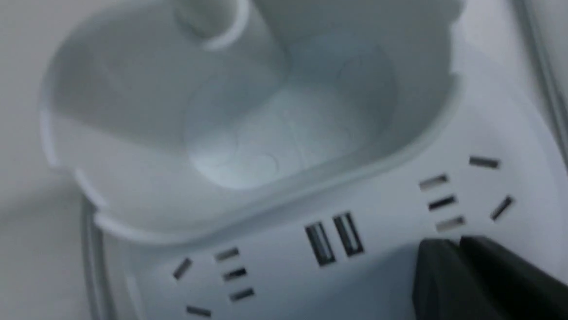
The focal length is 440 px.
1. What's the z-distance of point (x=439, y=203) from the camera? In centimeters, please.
Around 11.9 centimeters
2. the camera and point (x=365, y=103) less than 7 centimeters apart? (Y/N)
N
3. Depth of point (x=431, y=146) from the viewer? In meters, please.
Around 0.117 meters
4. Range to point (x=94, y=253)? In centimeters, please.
Around 15.8 centimeters
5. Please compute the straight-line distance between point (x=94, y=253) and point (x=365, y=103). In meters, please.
Around 0.110 meters
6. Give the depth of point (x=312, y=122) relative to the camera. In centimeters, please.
Around 12.1 centimeters
